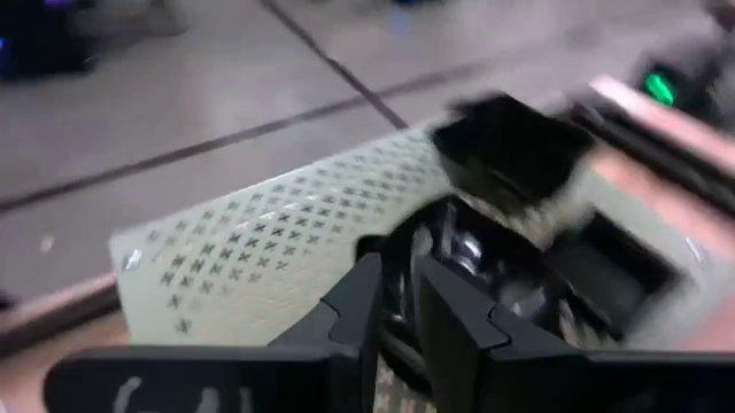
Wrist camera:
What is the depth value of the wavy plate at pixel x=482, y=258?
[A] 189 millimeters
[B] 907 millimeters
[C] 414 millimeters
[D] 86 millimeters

[A]

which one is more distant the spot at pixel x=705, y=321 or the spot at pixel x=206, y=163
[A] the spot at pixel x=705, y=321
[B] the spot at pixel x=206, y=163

[B]

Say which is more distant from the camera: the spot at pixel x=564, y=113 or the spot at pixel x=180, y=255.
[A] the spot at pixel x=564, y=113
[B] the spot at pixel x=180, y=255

[A]

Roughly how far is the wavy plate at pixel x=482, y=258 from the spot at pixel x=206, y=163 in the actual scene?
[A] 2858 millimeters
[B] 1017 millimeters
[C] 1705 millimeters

[C]

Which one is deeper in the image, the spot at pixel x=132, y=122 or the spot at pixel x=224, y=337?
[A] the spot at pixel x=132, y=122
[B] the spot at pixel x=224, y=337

[A]

